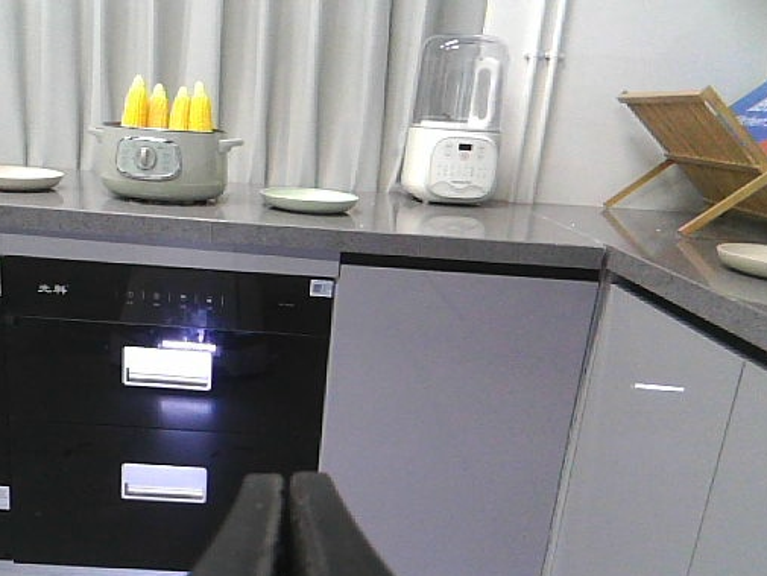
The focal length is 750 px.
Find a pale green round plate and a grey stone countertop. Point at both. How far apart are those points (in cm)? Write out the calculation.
Pale green round plate: at (310, 201), depth ~ 141.3 cm
Grey stone countertop: at (441, 228), depth ~ 138.3 cm
Offset across the image ~ 24.5 cm
Depth offset = 141.3 - 138.3 = 3.0 cm
Straight-line distance = sqrt(offset across the image**2 + depth offset**2) = sqrt(24.5**2 + 3.0**2) = 24.7 cm
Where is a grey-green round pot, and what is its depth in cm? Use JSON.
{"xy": [163, 163], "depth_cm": 136.5}
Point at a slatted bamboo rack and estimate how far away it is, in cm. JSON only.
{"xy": [699, 145], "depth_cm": 158.5}
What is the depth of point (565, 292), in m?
1.326
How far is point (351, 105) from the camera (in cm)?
184.4
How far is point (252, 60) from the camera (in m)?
1.805
